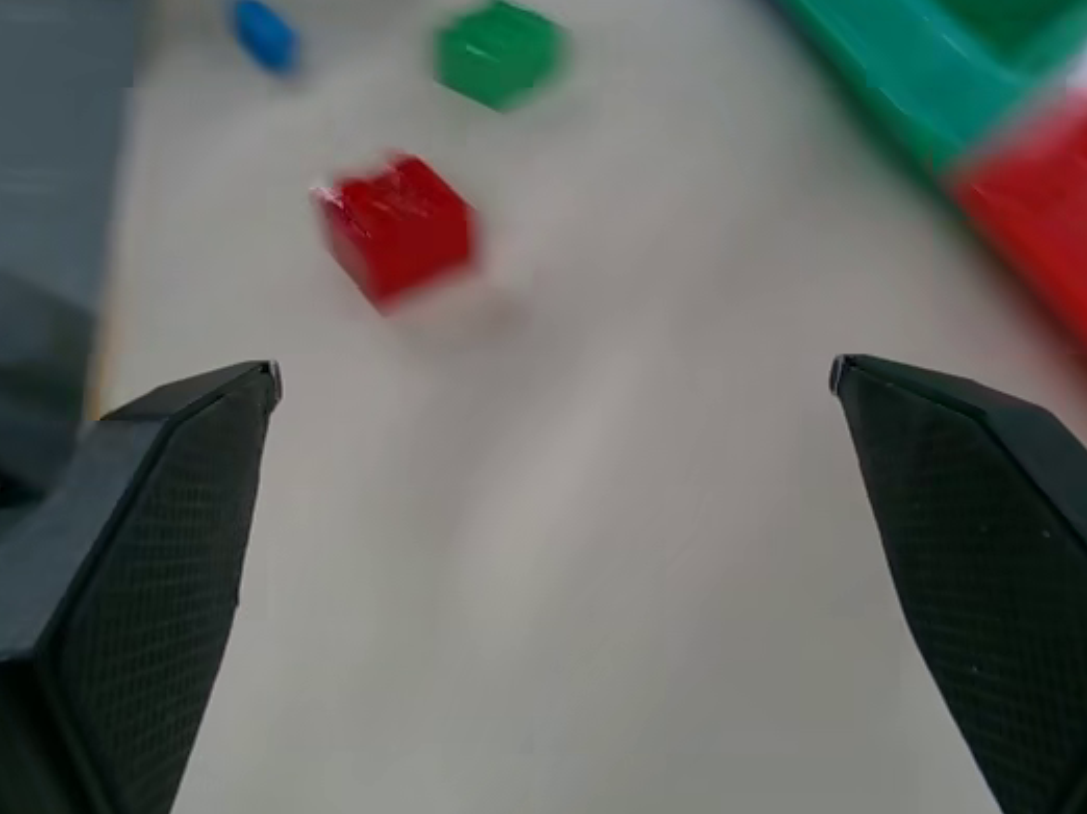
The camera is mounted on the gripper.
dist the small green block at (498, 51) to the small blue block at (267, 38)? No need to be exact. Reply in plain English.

Straight-line distance, the small green block at (498, 51) to the small blue block at (267, 38): 3 inches.

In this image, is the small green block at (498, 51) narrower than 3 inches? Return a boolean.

True

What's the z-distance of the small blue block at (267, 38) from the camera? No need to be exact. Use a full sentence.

From where the picture was taken, the small blue block at (267, 38) is about 11 inches away.

